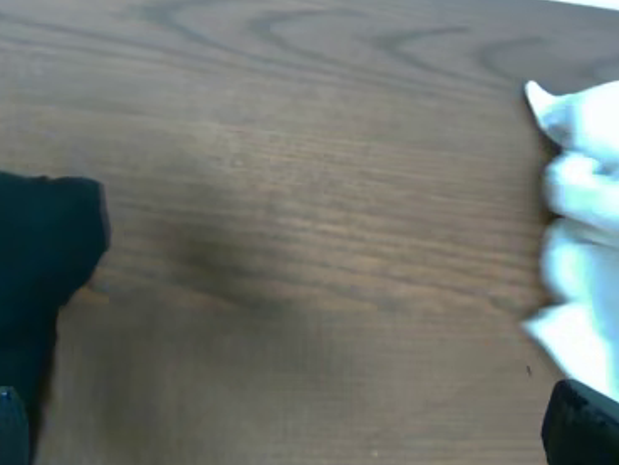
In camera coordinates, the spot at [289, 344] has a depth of 31.7 centimetres.
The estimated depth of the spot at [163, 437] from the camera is 27.6 centimetres.
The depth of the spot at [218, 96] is 40.0 centimetres.
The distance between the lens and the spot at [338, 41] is 46.1 centimetres.
